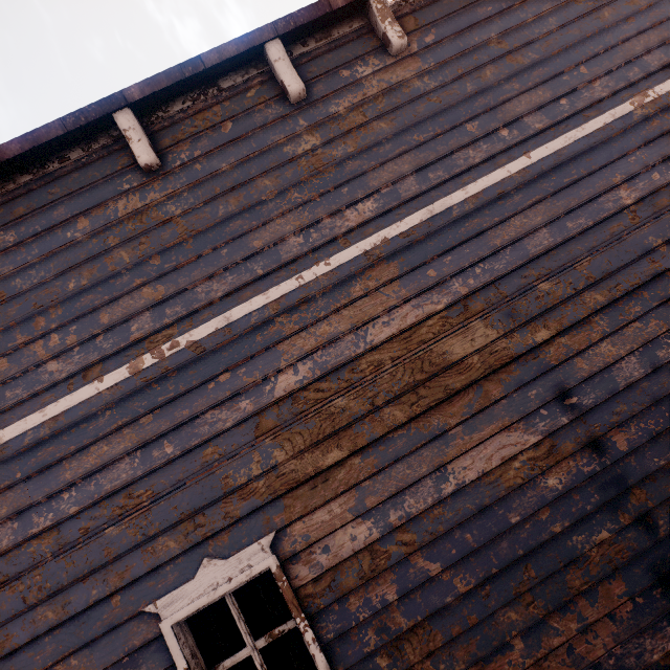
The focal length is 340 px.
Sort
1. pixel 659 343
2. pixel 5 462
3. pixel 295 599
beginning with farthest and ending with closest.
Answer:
pixel 659 343, pixel 5 462, pixel 295 599

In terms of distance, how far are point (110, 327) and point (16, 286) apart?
90 centimetres

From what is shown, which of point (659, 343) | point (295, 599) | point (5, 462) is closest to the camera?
point (295, 599)

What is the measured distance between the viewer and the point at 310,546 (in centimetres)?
256

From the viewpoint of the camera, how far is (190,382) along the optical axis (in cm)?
273

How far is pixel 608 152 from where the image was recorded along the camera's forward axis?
10.1ft

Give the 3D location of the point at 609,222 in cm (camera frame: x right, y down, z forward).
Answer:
(245, -101, 299)

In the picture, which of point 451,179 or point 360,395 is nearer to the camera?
point 360,395

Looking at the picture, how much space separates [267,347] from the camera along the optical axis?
278 centimetres

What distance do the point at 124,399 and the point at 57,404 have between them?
522 millimetres

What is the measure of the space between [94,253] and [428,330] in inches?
116

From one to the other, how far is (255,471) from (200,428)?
562 millimetres

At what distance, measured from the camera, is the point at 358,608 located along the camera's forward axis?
2490 millimetres

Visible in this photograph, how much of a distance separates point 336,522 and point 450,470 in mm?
980

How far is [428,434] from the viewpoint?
2.68 m

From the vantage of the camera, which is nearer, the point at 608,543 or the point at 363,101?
the point at 608,543

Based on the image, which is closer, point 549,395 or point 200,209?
point 549,395

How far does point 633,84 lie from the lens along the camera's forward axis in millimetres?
3207

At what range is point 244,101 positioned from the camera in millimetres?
3141

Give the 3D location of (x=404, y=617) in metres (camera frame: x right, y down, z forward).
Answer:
(0.52, 2.09, 2.48)

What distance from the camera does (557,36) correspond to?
3.28 m

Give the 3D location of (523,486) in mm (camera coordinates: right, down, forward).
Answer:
(1491, 1193, 2643)

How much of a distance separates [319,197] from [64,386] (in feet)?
8.74
